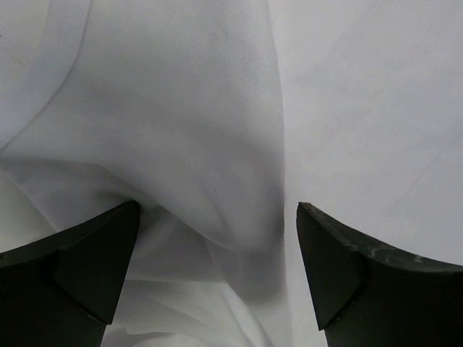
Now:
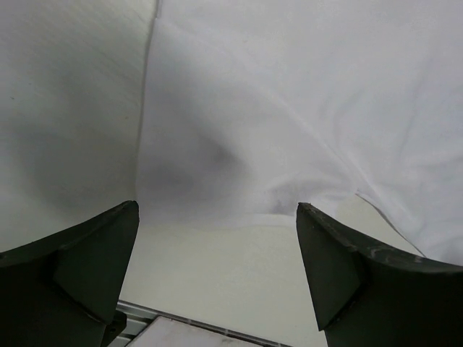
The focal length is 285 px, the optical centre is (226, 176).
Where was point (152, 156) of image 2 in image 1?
out of view
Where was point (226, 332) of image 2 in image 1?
out of view
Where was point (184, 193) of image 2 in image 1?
out of view
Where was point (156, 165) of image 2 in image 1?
out of view
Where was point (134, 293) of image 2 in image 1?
out of view
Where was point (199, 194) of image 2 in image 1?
out of view
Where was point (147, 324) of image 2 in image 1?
out of view
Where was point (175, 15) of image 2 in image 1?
out of view
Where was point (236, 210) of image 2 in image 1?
out of view
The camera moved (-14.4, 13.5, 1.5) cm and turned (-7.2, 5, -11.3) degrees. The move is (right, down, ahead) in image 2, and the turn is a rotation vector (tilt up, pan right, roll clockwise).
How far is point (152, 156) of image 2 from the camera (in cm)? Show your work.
In image 1: out of view, so can't triangulate
Estimated depth ≈ 18.7 cm
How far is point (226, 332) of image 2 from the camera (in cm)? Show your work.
In image 1: out of view, so can't triangulate
Estimated depth ≈ 32.4 cm
